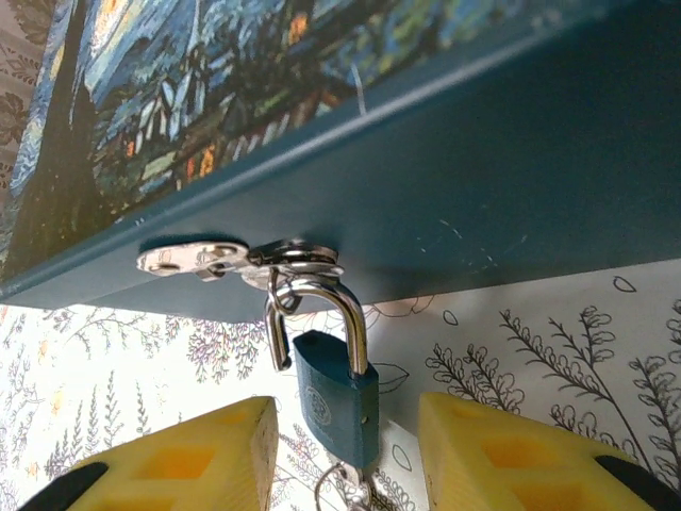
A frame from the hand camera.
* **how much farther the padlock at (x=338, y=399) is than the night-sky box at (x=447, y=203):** 3.6 cm
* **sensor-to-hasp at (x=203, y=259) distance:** 6.2 cm
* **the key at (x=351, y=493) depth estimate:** 10.9 cm
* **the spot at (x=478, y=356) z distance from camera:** 9.7 cm
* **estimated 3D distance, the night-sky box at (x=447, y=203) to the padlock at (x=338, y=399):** 5.4 cm
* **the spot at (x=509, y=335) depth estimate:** 9.4 cm
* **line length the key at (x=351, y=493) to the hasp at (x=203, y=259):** 8.2 cm
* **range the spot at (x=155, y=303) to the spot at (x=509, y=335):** 9.6 cm
